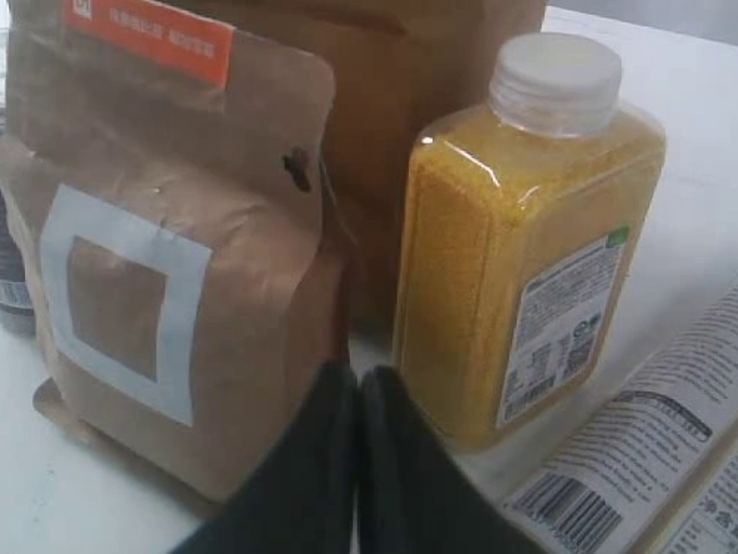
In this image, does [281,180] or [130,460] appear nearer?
[281,180]

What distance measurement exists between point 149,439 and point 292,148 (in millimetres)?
125

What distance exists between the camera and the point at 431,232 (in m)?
0.25

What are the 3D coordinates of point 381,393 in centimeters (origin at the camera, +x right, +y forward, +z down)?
(0.2, 10.6, 1.7)

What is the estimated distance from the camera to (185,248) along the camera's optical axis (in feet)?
0.70

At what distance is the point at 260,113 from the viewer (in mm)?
192

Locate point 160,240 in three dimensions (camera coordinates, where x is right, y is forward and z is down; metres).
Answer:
(-0.063, 0.219, -0.011)

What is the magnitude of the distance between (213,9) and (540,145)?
149 millimetres

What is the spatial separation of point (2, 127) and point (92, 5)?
0.09 meters

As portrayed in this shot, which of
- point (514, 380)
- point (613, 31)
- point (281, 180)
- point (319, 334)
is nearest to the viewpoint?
point (281, 180)

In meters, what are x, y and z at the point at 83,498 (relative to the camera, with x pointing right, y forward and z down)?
(-0.108, 0.283, 0.083)

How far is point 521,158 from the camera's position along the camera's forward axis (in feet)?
0.74

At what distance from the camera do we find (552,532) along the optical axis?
0.819ft

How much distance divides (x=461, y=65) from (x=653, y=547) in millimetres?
181

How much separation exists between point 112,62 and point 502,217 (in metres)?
0.13

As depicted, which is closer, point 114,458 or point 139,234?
point 139,234

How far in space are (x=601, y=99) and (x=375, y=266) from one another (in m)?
0.13

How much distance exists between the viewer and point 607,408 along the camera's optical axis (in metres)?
0.30

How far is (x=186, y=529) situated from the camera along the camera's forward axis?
0.28m

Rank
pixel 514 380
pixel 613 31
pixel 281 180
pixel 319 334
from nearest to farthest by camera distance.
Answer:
pixel 281 180 < pixel 319 334 < pixel 514 380 < pixel 613 31

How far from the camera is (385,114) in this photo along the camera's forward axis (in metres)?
0.28

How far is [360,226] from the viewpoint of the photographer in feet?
1.04

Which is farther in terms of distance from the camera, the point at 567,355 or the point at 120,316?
the point at 567,355
